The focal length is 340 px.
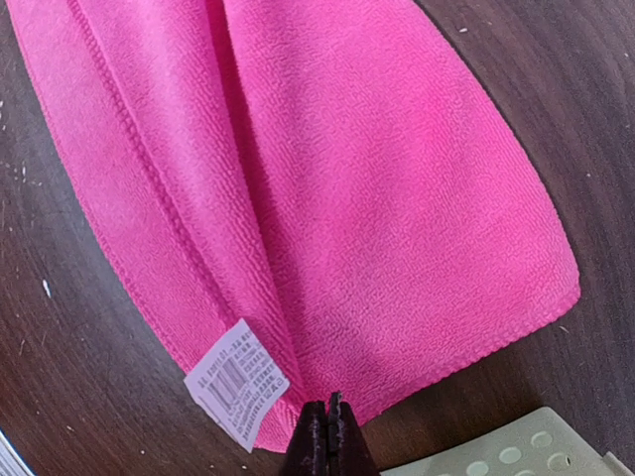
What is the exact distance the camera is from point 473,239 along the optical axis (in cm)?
11.4

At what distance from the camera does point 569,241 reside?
0.112 m

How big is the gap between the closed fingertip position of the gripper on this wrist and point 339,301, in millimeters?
41

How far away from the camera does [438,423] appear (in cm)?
12.6

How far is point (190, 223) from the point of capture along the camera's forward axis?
118 mm

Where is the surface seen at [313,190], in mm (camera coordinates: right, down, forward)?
(-3, -15, 115)

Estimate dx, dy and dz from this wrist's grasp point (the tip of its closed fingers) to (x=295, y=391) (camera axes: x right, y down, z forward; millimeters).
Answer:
(-12, 2, 22)

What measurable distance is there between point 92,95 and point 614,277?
0.812 feet

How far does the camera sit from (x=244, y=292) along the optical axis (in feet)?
0.381

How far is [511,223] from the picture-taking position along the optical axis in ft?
0.361

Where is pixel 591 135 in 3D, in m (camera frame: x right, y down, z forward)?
(0.114, -0.043, 0.106)

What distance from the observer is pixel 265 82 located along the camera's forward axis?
10.9 centimetres

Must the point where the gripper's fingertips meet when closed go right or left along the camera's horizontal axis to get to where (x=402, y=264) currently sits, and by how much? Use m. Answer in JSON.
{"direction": "right", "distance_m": 0.027}

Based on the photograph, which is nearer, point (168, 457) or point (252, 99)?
point (252, 99)

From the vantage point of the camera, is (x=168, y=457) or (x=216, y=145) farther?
(x=168, y=457)

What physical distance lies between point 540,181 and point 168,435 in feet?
0.663

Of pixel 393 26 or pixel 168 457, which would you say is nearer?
pixel 393 26

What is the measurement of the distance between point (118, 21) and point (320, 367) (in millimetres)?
169

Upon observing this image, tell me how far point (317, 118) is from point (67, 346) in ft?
0.541

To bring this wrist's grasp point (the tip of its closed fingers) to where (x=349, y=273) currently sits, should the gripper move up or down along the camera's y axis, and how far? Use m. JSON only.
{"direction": "up", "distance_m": 0.042}

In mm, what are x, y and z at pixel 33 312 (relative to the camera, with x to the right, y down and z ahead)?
(-159, 42, 134)

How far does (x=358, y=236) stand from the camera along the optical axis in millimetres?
116

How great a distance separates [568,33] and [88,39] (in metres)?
0.214

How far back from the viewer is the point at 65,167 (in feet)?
0.393

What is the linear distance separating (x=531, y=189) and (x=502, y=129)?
2.5 cm
